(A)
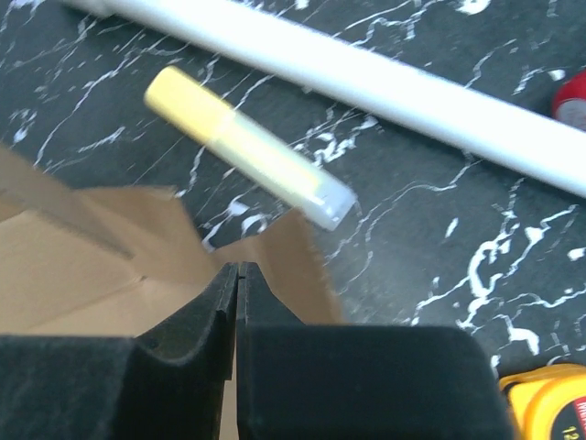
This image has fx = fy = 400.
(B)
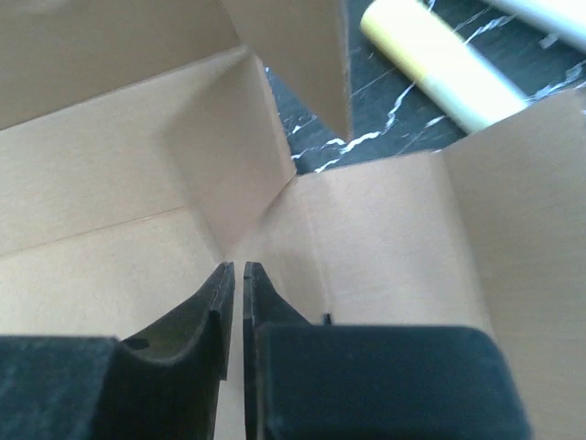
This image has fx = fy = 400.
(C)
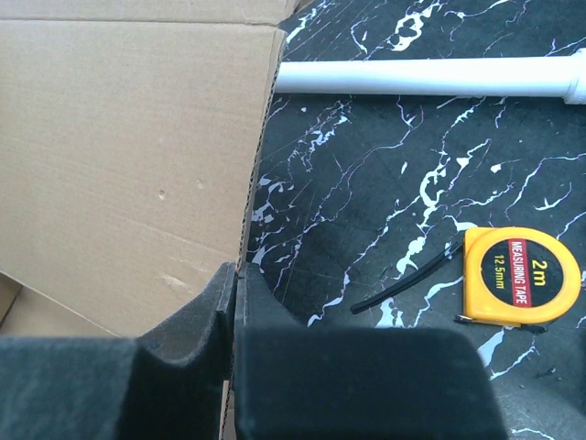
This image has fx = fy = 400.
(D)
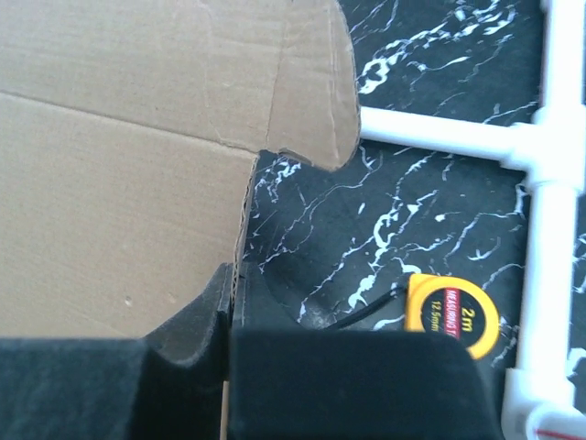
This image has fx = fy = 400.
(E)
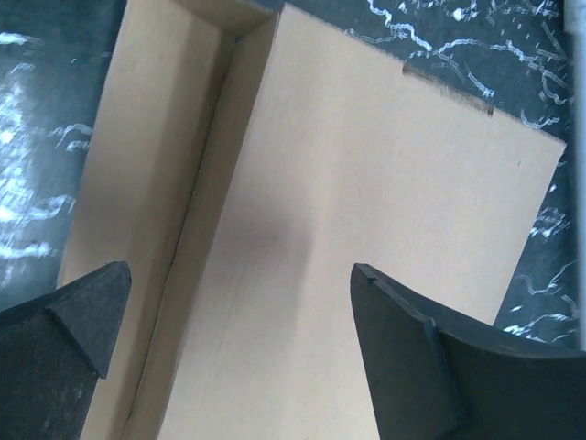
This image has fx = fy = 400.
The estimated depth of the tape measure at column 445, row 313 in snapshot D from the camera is 26.9 centimetres.
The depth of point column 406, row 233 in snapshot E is 20.2 centimetres.
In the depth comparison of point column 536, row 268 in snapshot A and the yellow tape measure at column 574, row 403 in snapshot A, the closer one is the yellow tape measure at column 574, row 403 in snapshot A.
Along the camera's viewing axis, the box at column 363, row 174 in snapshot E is 18.3 centimetres out.
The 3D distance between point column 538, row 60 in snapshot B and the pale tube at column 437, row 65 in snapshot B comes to 5.0 centimetres.
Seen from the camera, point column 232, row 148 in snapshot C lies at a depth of 18.2 centimetres.
